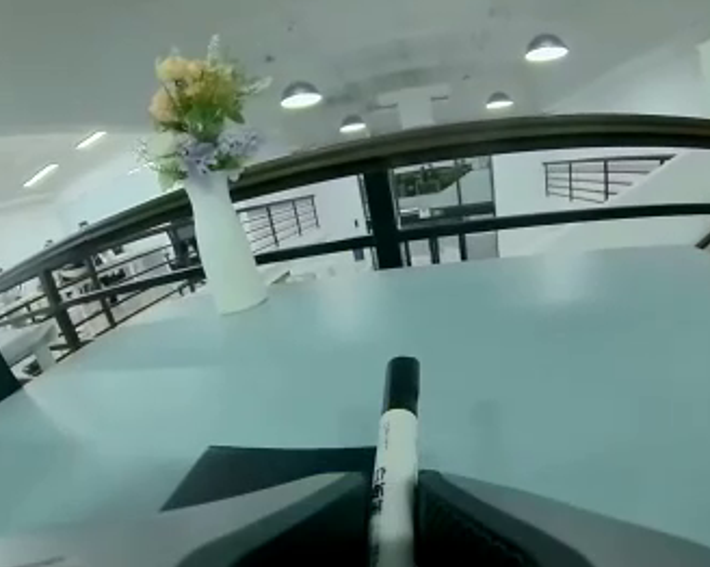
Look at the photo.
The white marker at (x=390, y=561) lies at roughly 9 centimetres from the camera.
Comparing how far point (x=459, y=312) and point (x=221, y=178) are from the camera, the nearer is point (x=459, y=312).
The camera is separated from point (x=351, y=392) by 27 centimetres.
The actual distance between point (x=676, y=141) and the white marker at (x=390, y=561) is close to 103 centimetres.
